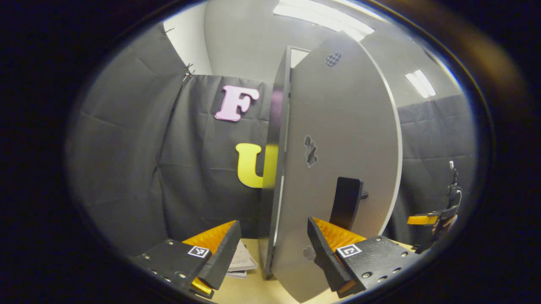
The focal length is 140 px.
the surface at (214, 155) depth estimate:
81.4cm
viewer distance to the surface at (277, 153):
33.1cm
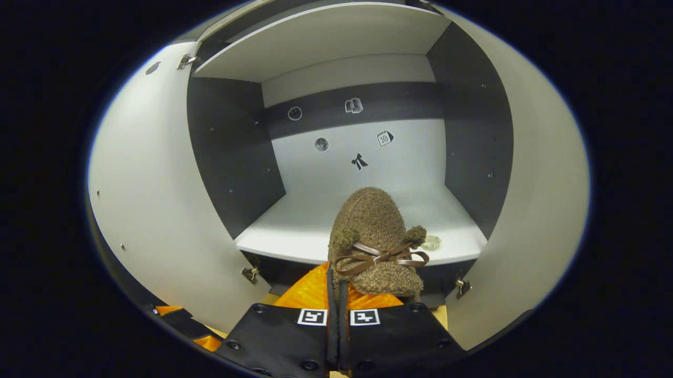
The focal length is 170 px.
the surface at (375, 133) depth estimate:
39.9cm
viewer distance to the surface at (272, 308):
6.0cm
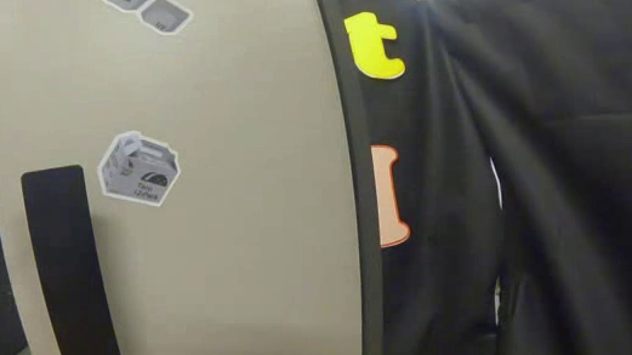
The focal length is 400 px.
the surface at (191, 330) depth estimate:
24.0cm
viewer distance to the surface at (260, 296):
26.5cm
